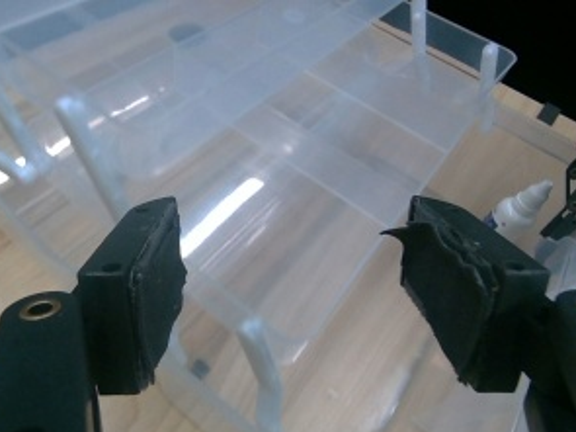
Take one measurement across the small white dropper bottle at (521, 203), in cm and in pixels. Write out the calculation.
Actual size ≈ 2.4 cm
Edges: (513, 194), (534, 218)
Apparent size = √((534 - 513)² + (218 - 194)²) = 32 px
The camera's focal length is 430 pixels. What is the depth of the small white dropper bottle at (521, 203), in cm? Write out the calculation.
Distance from the camera = focal length × actual size / apparent size = 430 × 2.4 / 32 = 32.2 cm
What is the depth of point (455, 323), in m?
0.085
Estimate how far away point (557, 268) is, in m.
0.272
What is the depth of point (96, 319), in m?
0.077
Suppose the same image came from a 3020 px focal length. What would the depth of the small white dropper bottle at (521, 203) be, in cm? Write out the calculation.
Distance from the camera = focal length × actual size / apparent size = 3020 × 2.4 / 32 = 226.5 cm
